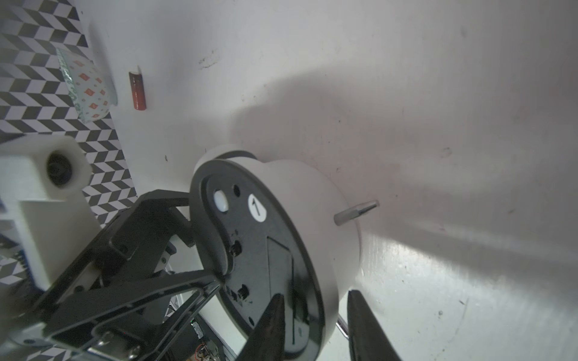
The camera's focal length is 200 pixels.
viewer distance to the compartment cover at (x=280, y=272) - 9.5 cm
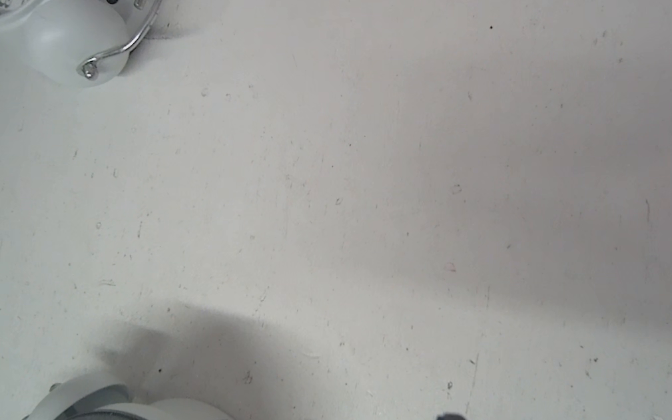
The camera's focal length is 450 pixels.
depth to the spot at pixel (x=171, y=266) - 23.0 cm
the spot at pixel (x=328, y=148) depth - 21.7 cm
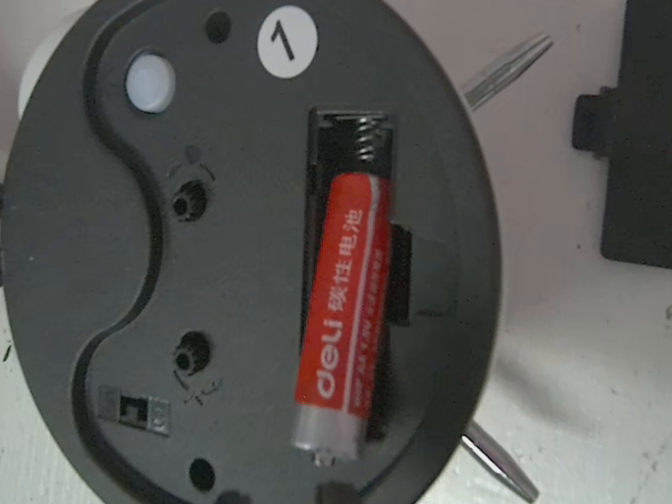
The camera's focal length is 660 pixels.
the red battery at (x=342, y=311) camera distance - 12.0 cm
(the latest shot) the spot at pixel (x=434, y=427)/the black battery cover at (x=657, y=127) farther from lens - The black battery cover at (x=657, y=127)
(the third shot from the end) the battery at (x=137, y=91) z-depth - 29.4 cm
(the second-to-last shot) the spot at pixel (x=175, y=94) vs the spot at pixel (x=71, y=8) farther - The spot at pixel (x=175, y=94)
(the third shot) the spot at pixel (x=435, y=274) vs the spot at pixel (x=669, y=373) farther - The spot at pixel (x=669, y=373)
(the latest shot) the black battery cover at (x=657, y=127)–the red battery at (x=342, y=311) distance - 8.3 cm
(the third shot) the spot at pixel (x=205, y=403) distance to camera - 13.6 cm
